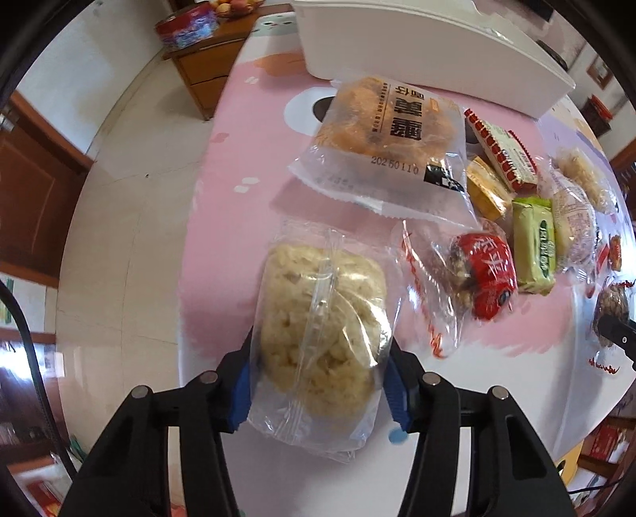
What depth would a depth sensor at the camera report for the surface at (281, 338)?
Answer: 9.0 centimetres
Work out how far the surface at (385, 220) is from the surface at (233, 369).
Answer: 11.3 centimetres
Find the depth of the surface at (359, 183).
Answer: 10.8 centimetres
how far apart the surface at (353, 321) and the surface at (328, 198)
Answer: 8.1 centimetres
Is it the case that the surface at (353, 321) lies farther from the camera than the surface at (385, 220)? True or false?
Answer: false
